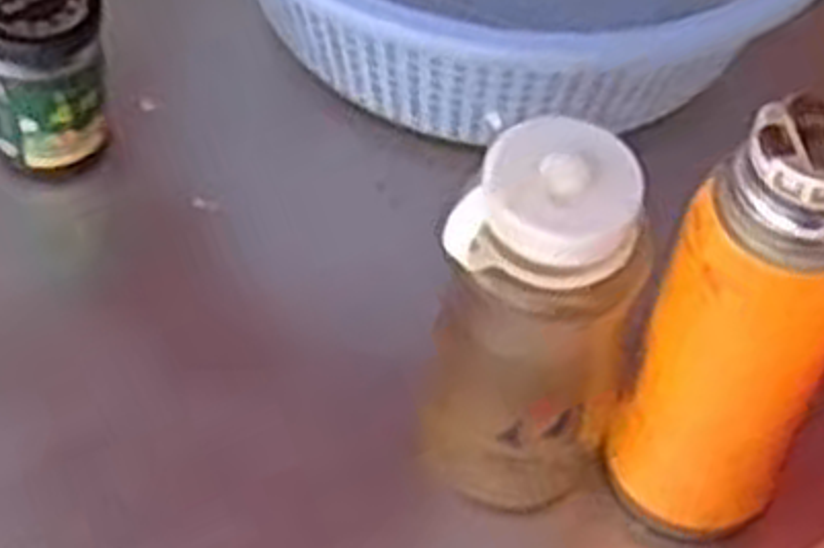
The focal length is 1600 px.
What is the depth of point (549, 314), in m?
0.656
